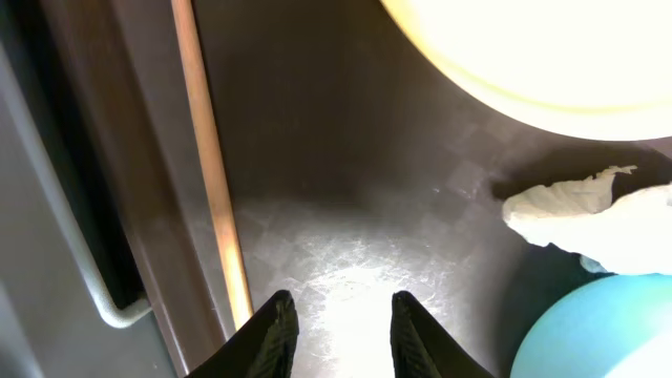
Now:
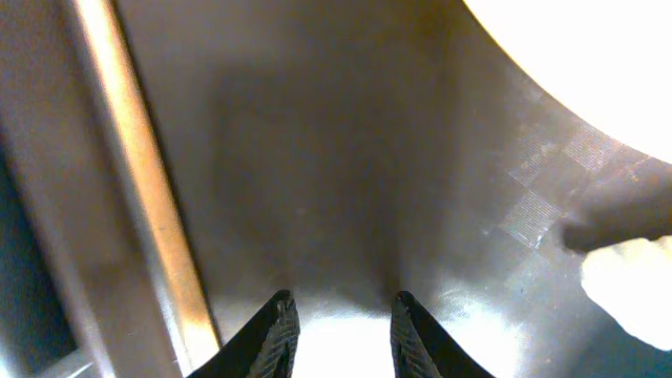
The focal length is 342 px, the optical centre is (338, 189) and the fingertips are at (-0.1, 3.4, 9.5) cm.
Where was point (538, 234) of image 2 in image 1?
[473, 189]
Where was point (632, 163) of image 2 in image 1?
[530, 135]
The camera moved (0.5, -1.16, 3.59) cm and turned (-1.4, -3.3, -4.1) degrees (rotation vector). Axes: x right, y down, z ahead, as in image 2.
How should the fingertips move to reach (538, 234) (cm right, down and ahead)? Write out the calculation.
Match in image 1: (473, 189)
Lens distortion: small
Corrected for the turn = (473, 189) rotated by (1.4, 3.3, 4.1) degrees = (496, 191)
Shift in y = 191 - 234 = -43 px
Pixels from centre = 191 - 189 = 2 px
Depth = (focal length * move down - pixels from centre * move ahead) / shift = (342 * (-1.16) - 2 * 3.59) / (-43) = (-396.72 - 7.18) / (-43) = -403.9 / (-43) = 9.4 cm
Right of the camera = (x - centre x) * depth / focal length = (538 - 338) * 9.4 / 342 = 5.5 cm
Down from the camera = (y - centre y) * depth / focal length = (234 - 189) * 9.4 / 342 = 1.2 cm
Offset = (right, down, depth) - fingertips = (5.5, 1.2, 9.4) - (-0.1, 3.4, 9.5) = (5.6, -2.2, -0.1) cm
Would the fingertips close on that exact spot? no
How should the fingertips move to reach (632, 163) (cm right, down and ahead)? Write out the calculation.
Match in image 1: (530, 135)
Lens distortion: small
Corrected for the turn = (530, 135) rotated by (1.4, 3.3, 4.1) degrees = (561, 139)
Shift in x = 561 - 632 = -71 px
Pixels from centre = 561 - 338 = 223 px
Depth = (focal length * move right - pixels from centre * move ahead) / shift = (342 * 0.5 - 223 * 3.59) / (-71) = (171 - 800.57) / (-71) = -629.57 / (-71) = 8.9 cm
Right of the camera = (x - centre x) * depth / focal length = (632 - 338) * 8.9 / 342 = 7.7 cm
Down from the camera = (y - centre y) * depth / focal length = (163 - 189) * 8.9 / 342 = -0.7 cm
Offset = (right, down, depth) - fingertips = (7.7, -0.7, 8.9) - (-0.1, 3.4, 9.5) = (7.8, -4.1, -0.6) cm
Would the fingertips close on that exact spot? no
